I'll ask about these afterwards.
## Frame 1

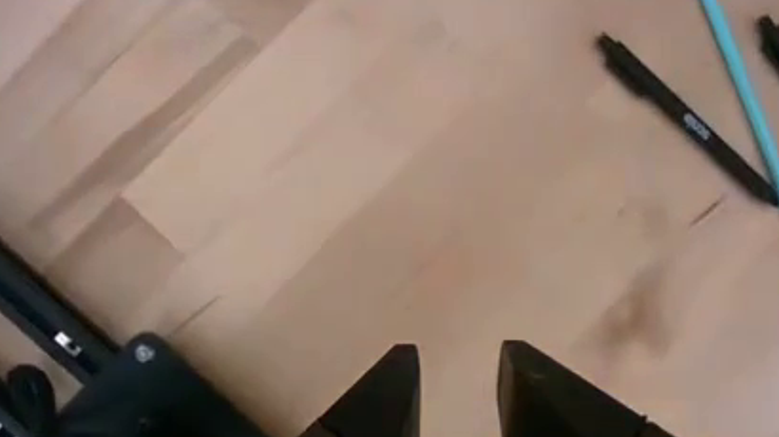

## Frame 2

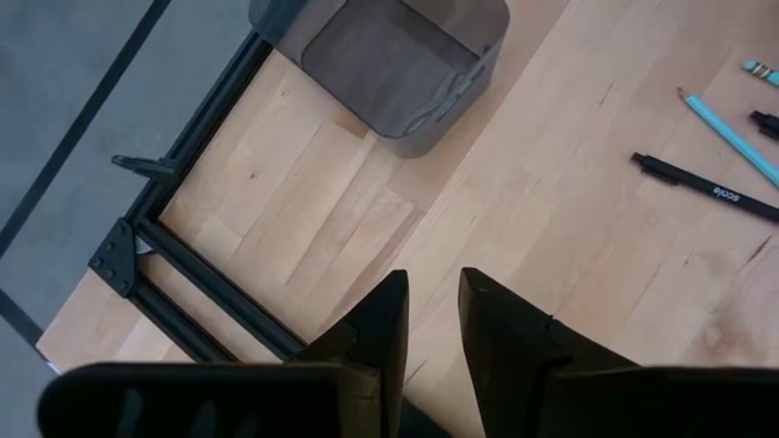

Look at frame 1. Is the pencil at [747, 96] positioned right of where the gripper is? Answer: yes
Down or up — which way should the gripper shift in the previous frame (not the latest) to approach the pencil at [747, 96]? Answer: up
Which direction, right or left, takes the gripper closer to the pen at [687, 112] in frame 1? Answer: right
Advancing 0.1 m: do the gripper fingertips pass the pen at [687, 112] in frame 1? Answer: no
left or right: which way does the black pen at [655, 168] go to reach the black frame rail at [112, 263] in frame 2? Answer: left
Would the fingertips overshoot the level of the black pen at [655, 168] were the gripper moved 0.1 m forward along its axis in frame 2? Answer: no
